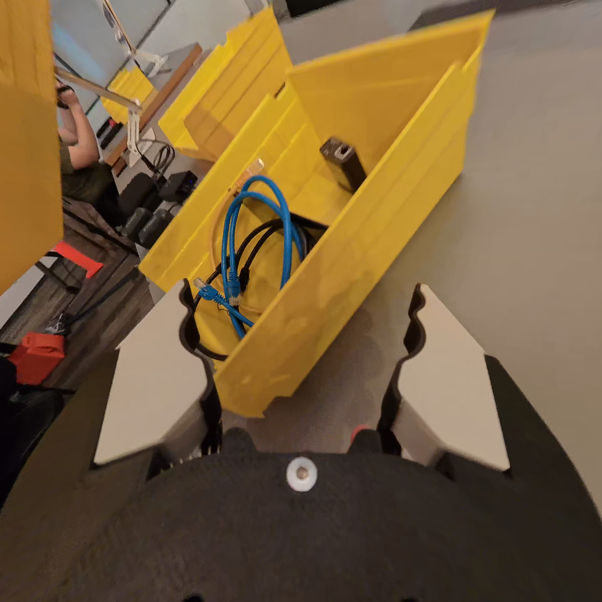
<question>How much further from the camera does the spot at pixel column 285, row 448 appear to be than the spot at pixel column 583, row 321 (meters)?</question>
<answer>0.065</answer>
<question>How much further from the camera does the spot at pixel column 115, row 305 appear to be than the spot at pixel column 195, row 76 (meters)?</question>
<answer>1.742</answer>
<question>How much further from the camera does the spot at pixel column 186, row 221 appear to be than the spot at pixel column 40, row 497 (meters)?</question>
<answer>0.237</answer>
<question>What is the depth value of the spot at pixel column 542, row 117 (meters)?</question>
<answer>0.217</answer>
